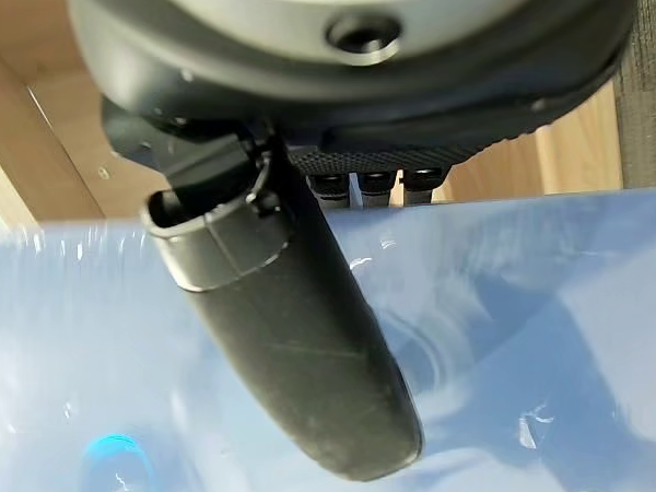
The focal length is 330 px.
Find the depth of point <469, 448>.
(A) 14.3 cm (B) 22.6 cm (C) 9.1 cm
A
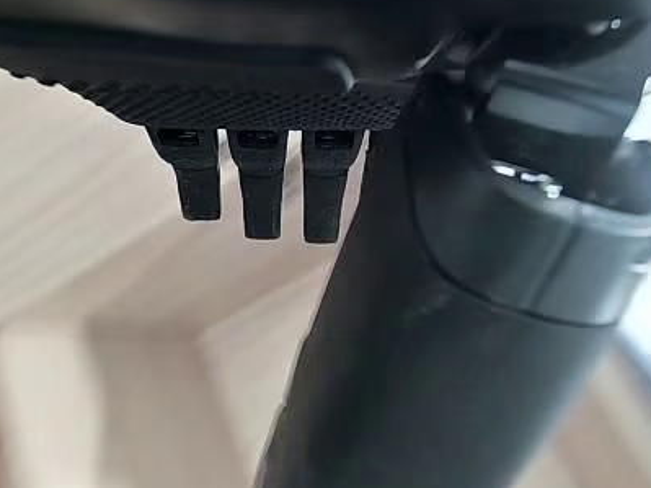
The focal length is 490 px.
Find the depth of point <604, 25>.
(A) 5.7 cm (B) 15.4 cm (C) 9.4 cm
A
